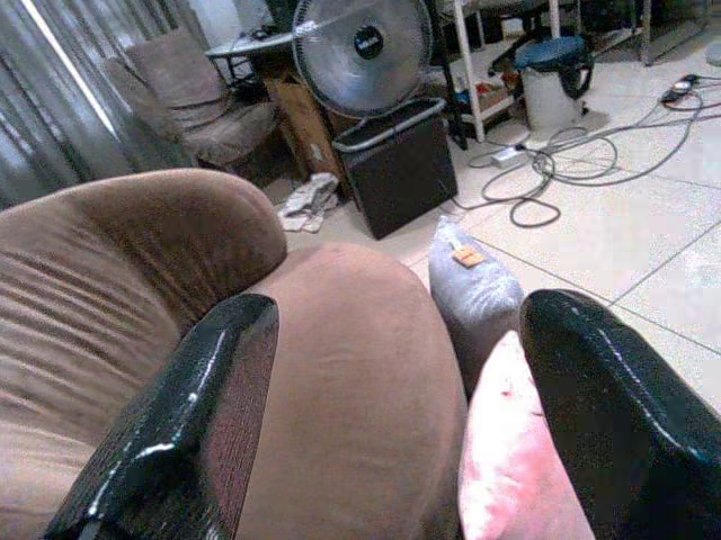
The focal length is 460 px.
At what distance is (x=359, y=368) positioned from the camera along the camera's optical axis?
0.639 m

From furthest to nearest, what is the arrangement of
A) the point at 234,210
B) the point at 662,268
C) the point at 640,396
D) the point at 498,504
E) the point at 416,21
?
the point at 416,21 → the point at 662,268 → the point at 234,210 → the point at 498,504 → the point at 640,396

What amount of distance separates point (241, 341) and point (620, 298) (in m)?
1.193

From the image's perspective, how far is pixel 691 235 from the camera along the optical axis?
3.858 feet

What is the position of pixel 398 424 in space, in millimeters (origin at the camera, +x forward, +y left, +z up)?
(570, -44, -192)

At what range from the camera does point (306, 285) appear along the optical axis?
0.862 metres

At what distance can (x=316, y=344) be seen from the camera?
0.700 meters

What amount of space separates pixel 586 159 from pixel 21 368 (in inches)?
66.17

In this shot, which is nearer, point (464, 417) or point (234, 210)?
point (464, 417)

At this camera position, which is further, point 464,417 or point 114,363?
point 114,363

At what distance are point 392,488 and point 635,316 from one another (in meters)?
0.795

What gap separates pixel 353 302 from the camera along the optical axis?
0.764 meters

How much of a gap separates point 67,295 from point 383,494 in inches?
23.35

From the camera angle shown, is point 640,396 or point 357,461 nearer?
point 640,396

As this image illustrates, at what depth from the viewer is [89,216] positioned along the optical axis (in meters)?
0.826

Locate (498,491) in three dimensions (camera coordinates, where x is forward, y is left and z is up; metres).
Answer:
(0.479, -0.142, -0.231)

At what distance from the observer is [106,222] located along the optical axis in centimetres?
83.6

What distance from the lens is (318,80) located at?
4.830 ft

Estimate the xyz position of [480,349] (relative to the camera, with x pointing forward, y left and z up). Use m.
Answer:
(0.768, -0.196, -0.133)

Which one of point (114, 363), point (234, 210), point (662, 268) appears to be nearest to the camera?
point (114, 363)

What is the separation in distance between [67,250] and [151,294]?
0.154m

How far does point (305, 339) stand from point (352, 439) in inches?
7.89

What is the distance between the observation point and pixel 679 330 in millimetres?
971
